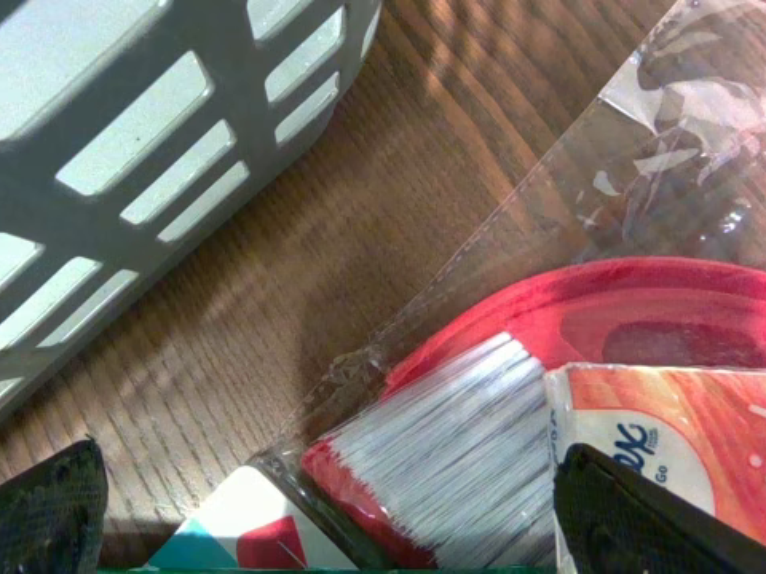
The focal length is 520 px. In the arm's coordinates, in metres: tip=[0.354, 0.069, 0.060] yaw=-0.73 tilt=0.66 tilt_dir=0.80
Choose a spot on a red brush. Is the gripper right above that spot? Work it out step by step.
Red brush: pixel (655, 310)
Going straight down, the gripper lands at: (320, 440)
Error right in the picture ~ 0.099 m
Error up in the picture ~ 0.041 m
Picture right, in the arm's axes = (cos(yaw), sin(yaw)) = (cos(-0.73), sin(-0.73)) = (0.745, -0.667)
Picture up, in the arm's axes = (-sin(yaw), cos(yaw)) = (0.667, 0.745)
Move = error right * picture right + error up * picture up = 0.099 * (0.745, -0.667) + 0.041 * (0.667, 0.745) = (0.101, -0.035) m
Target = tip + move = (0.354, 0.069) + (0.101, -0.035) = (0.455, 0.034) m
Distance to move = sqrt(0.101**2 + (-0.035)**2) = 0.107 m
Lined up (within 0.02 m)? 0.107 >= 0.02, so no
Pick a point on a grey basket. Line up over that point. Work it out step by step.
Grey basket: pixel (51, 133)
Going straight down, the gripper lands at: (320, 440)
Error right in the picture ~ -0.036 m
Error up in the picture ~ 0.045 m
Picture right, in the arm's axes = (cos(yaw), sin(yaw)) = (cos(-0.73), sin(-0.73)) = (0.745, -0.667)
Picture up, in the arm's axes = (-sin(yaw), cos(yaw)) = (0.667, 0.745)
Move = error right * picture right + error up * picture up = -0.036 * (0.745, -0.667) + 0.045 * (0.667, 0.745) = (0.003, 0.058) m
Target = tip + move = (0.354, 0.069) + (0.003, 0.058) = (0.357, 0.127) m
Distance to move = sqrt(0.003**2 + 0.058**2) = 0.058 m
Lined up to begin with (within 0.02 m)? 0.058 >= 0.02, so no
